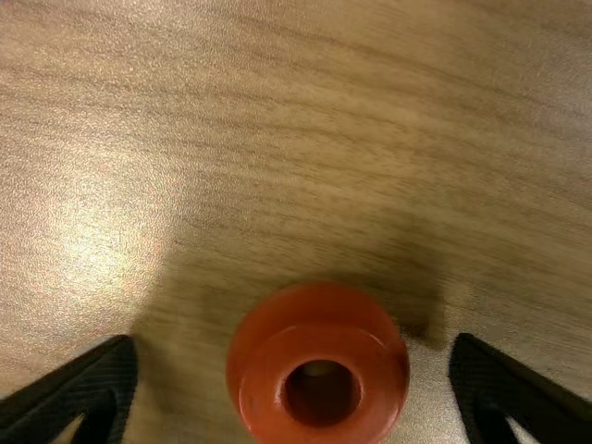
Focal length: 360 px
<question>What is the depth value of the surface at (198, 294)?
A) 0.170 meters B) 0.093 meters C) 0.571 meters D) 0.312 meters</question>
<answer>B) 0.093 meters</answer>
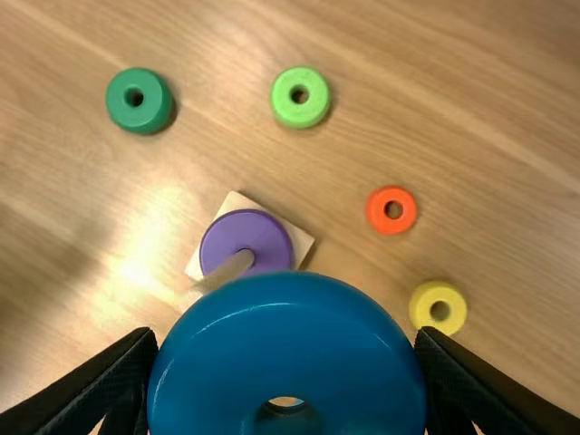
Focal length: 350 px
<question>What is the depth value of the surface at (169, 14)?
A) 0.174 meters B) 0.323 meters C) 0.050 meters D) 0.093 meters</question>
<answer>B) 0.323 meters</answer>
